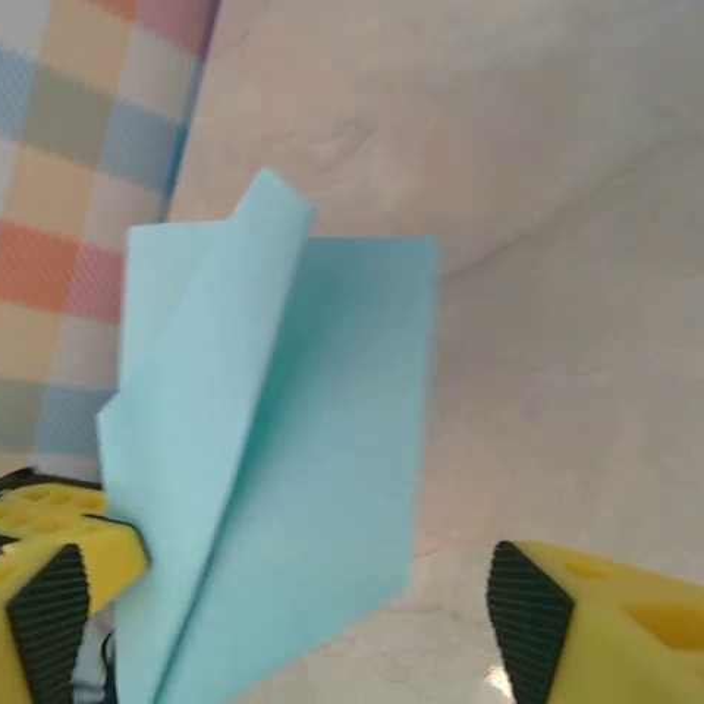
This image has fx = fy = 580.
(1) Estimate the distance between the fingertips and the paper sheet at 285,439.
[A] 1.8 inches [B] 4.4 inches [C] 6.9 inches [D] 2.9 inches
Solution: D
